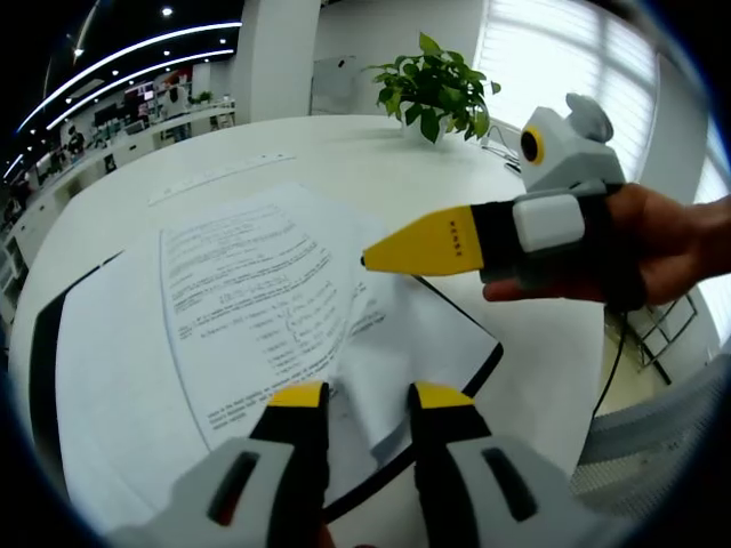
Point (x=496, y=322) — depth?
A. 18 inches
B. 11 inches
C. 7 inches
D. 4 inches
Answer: C. 7 inches
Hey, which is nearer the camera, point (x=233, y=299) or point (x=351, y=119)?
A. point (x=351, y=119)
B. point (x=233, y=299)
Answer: B. point (x=233, y=299)
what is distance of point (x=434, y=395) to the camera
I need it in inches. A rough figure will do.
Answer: 4 inches
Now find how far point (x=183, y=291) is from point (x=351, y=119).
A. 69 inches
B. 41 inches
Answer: B. 41 inches
